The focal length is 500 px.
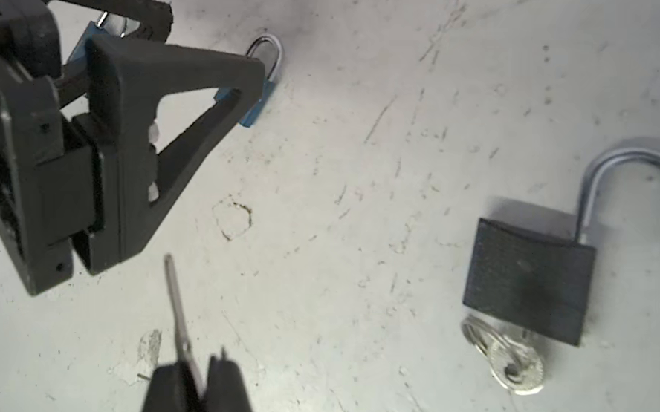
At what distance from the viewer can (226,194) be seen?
0.254m

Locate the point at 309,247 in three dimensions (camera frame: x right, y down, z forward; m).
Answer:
(-0.011, 0.016, 0.233)

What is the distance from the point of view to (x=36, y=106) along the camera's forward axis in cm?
10.4

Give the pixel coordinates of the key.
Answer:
[174, 304]

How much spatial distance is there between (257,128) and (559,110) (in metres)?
0.121

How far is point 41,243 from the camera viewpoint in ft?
0.411

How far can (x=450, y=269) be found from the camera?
20.8cm

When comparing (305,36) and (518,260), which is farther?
(305,36)

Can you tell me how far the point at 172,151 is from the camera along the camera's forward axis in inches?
6.64

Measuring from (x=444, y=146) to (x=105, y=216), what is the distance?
5.09 inches

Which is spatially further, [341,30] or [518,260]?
[341,30]

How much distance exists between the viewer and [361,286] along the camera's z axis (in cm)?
22.3

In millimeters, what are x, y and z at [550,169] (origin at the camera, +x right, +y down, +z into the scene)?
(69, -14, 193)

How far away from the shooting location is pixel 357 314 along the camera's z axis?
22.4cm

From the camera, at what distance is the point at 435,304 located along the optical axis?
21.0cm

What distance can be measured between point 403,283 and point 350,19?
0.344 ft

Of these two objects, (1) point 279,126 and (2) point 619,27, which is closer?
(2) point 619,27
